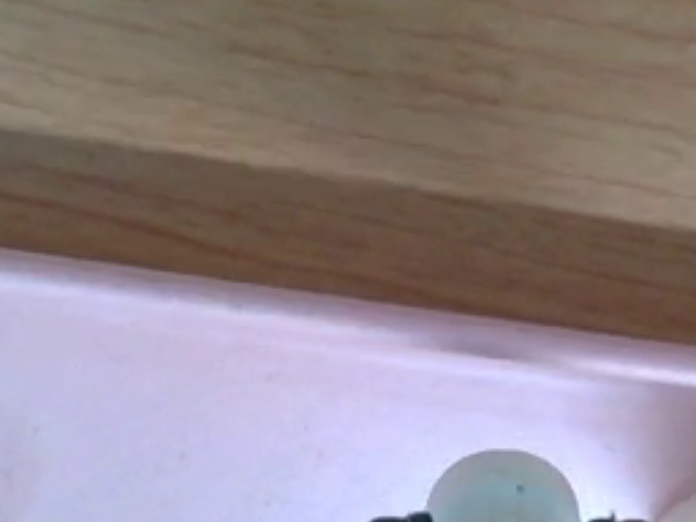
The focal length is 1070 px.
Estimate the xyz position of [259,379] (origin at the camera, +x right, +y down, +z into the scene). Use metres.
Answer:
(-0.011, 0.015, 0.138)

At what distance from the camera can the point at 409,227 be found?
132mm

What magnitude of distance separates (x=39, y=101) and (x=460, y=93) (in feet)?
0.17

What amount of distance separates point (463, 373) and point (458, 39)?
1.64 inches

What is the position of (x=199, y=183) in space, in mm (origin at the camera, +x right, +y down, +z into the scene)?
(-18, -10, 134)

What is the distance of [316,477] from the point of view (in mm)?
141

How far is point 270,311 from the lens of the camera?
127mm

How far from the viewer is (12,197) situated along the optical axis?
0.14 m

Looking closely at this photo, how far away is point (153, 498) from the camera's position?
145 mm

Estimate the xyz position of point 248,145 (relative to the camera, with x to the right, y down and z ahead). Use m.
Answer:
(-0.012, -0.014, 0.131)

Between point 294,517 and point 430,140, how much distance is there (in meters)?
0.05

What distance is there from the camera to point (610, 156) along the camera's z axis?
127 mm

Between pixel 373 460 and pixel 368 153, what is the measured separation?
0.04 metres

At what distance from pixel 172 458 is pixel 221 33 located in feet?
0.18

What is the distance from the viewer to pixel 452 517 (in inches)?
4.24

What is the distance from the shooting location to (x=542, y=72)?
0.12 meters

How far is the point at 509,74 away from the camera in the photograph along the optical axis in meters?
0.12

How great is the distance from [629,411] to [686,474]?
0.01 m
